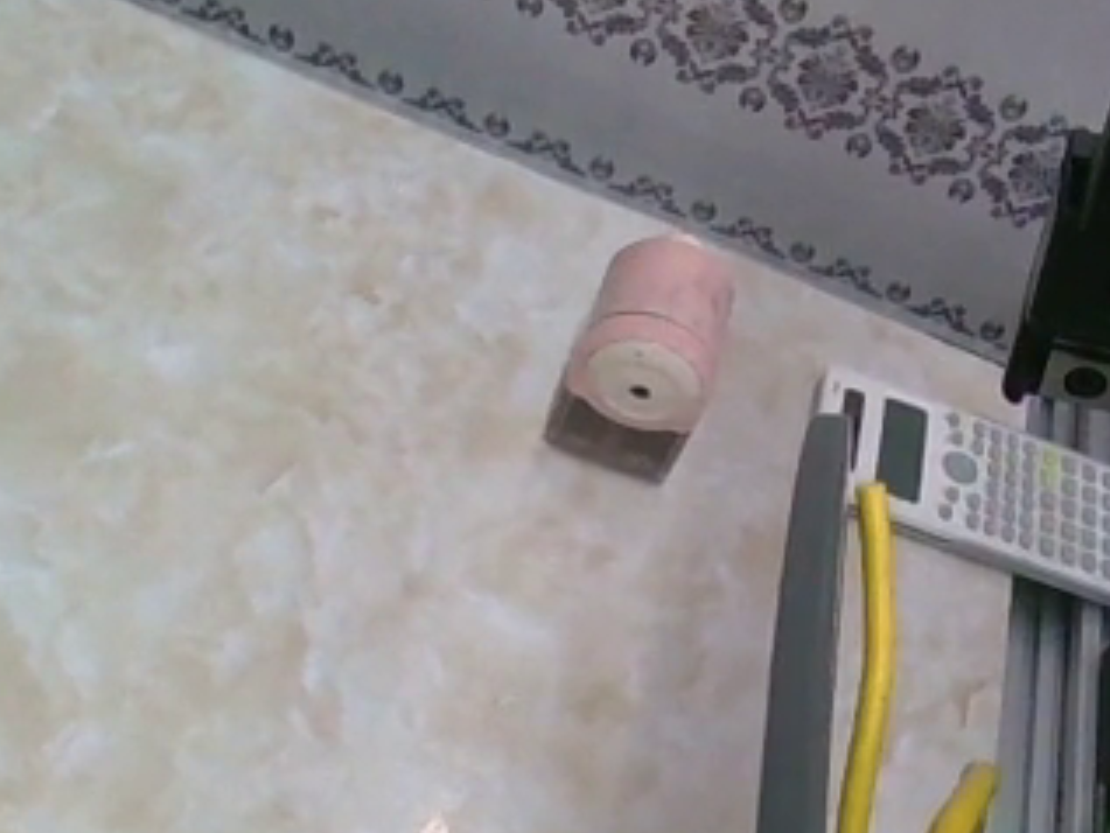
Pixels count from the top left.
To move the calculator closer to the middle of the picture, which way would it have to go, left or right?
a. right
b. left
b
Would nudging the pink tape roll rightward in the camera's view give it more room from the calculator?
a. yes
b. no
b
